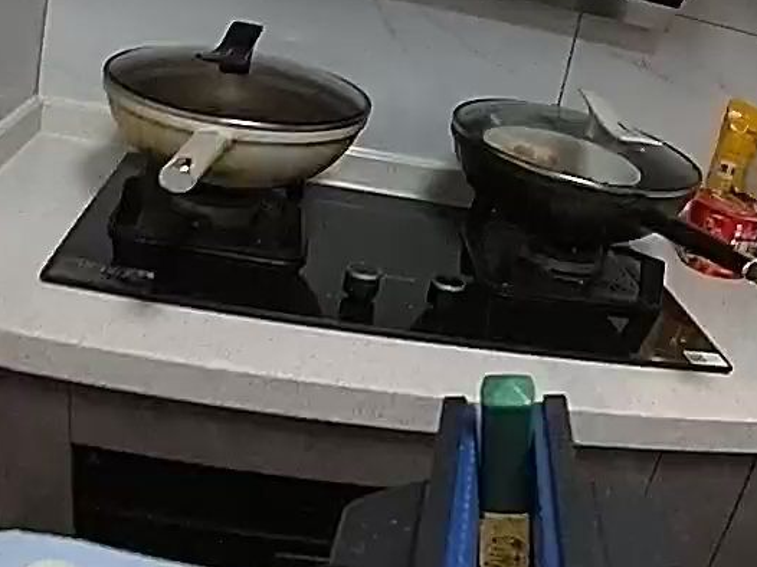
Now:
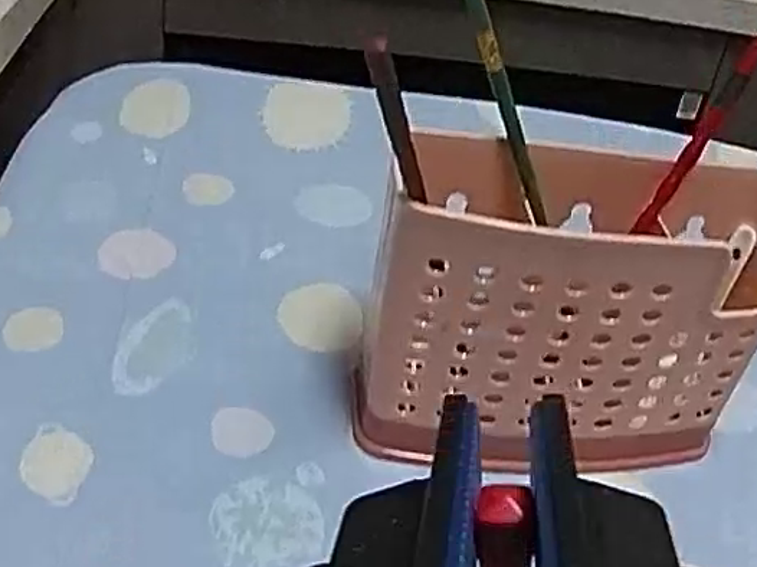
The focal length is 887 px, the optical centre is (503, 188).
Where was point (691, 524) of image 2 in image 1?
out of view
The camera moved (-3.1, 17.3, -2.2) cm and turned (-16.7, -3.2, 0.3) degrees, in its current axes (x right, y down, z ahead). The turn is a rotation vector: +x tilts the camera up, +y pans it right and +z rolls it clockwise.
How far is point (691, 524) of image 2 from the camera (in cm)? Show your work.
Match in image 1: out of view, so can't triangulate
Estimated depth ≈ 40.7 cm
